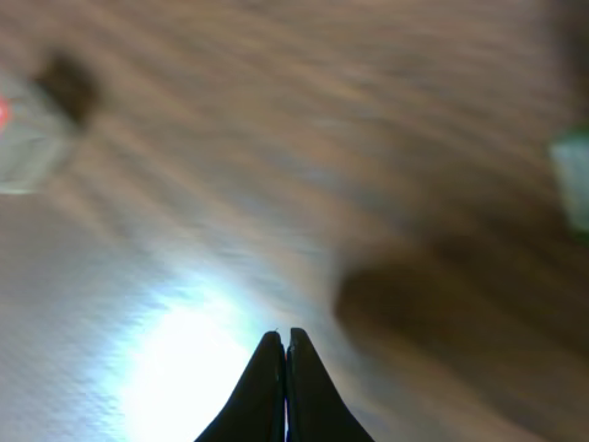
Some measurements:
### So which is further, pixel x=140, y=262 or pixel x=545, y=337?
pixel x=140, y=262

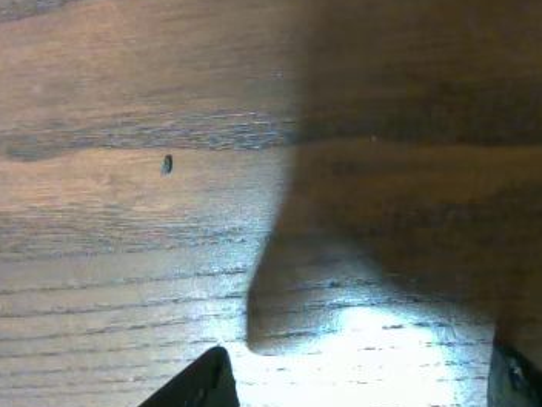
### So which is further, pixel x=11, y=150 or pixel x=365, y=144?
pixel x=11, y=150

